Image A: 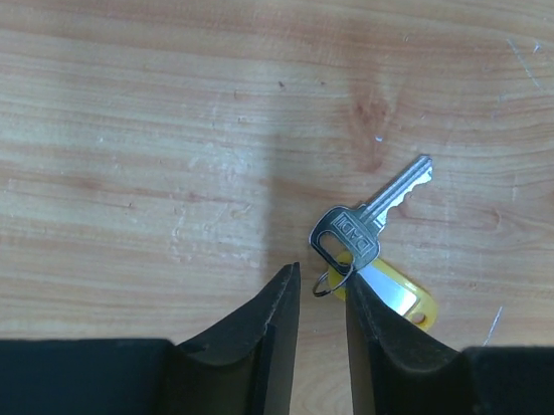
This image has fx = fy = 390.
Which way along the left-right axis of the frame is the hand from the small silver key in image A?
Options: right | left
left
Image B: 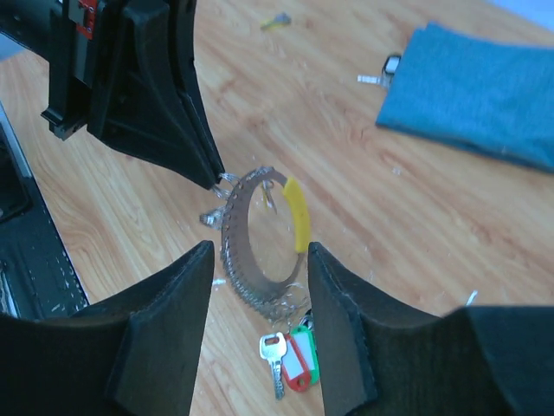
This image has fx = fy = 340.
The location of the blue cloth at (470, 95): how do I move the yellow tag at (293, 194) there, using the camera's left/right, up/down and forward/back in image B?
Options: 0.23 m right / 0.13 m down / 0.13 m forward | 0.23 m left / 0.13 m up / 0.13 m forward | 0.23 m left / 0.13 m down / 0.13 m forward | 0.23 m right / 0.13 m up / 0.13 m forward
0.23 m right / 0.13 m up / 0.13 m forward
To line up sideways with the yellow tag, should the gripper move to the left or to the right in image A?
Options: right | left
right
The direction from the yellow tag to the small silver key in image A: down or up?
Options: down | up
up
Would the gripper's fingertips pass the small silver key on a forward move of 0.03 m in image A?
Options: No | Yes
Yes
